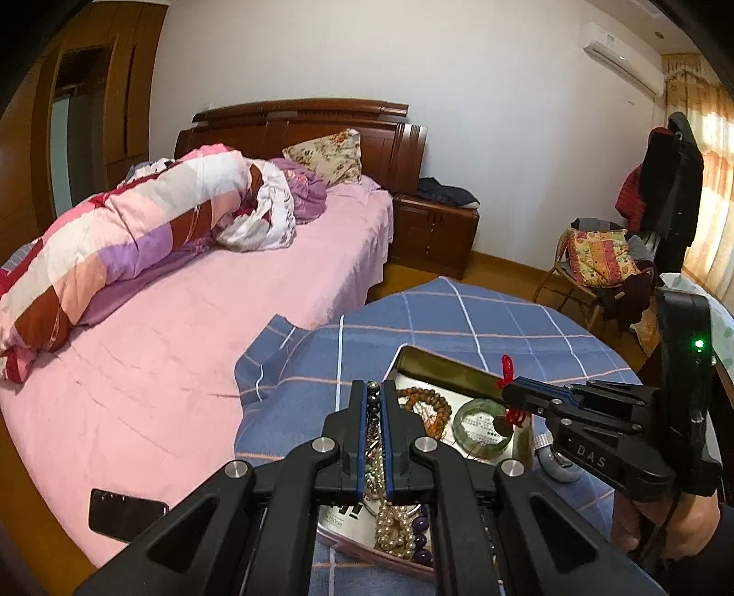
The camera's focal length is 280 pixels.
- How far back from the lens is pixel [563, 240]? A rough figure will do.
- about 129 cm
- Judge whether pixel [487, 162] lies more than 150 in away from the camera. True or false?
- false
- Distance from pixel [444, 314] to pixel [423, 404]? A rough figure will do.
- about 16 cm
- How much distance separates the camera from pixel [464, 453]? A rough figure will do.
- about 23 cm
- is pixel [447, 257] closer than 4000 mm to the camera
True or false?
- true
